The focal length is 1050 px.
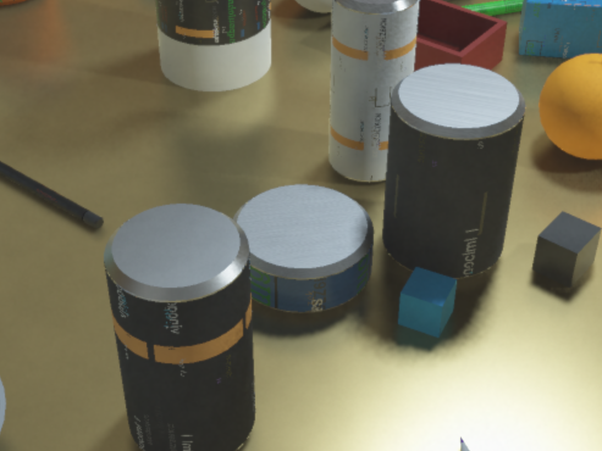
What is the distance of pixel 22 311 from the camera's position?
0.61 metres

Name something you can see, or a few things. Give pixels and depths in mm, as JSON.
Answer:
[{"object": "pen", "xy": [44, 191], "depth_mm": 685}, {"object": "block", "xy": [565, 249], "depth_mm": 615}]

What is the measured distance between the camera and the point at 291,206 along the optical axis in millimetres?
630

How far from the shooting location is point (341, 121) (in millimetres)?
679

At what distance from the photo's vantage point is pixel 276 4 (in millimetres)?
902

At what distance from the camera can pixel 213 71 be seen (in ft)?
2.57

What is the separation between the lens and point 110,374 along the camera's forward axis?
0.57 metres

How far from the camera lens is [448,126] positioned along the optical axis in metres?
0.56
